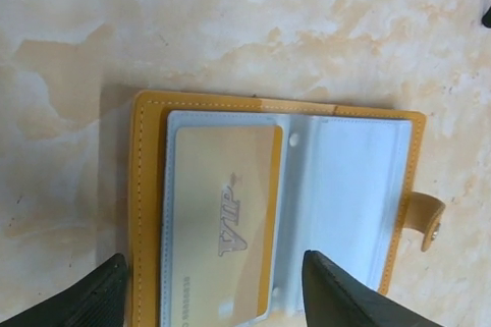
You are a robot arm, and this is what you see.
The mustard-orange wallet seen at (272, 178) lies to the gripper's right.
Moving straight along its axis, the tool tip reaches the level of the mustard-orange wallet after 4.6 cm.
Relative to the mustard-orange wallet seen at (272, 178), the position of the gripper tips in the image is lower.
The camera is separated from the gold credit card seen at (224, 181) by 17.0 cm.
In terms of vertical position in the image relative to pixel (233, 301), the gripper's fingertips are further up.
